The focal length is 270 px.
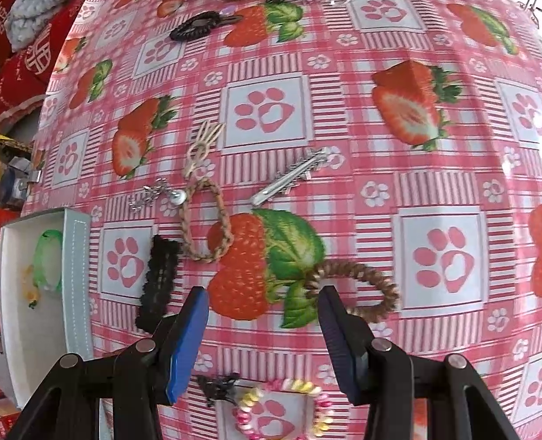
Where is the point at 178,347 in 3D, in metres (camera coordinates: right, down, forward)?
(-0.029, 0.040, 0.075)

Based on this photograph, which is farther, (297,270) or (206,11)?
(206,11)

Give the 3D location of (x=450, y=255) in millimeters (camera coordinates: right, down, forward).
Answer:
(120, 23, 151)

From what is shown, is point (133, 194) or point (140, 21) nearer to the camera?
point (133, 194)

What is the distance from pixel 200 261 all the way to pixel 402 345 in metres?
0.154

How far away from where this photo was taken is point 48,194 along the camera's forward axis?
0.263 m

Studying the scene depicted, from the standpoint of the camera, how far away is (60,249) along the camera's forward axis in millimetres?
223

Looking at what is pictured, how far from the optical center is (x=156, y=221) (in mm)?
208

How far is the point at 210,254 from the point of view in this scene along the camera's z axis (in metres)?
0.192

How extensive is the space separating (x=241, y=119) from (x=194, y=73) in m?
0.082

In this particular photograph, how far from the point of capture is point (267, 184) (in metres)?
0.191

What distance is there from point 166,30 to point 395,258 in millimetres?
350

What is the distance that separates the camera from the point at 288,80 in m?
0.202

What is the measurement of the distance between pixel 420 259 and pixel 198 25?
1.004ft

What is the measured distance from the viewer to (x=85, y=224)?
0.220 metres

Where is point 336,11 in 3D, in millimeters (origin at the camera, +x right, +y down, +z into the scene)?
(68, -211, 207)

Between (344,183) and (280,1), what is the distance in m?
0.221

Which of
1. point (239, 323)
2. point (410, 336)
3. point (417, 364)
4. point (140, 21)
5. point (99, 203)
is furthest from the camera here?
point (140, 21)

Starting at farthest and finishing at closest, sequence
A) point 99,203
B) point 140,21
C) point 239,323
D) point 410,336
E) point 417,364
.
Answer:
1. point 140,21
2. point 99,203
3. point 239,323
4. point 410,336
5. point 417,364

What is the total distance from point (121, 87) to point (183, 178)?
0.556 feet

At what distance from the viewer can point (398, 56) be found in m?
0.182

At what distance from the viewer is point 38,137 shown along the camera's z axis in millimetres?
308

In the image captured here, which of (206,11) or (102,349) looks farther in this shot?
(206,11)
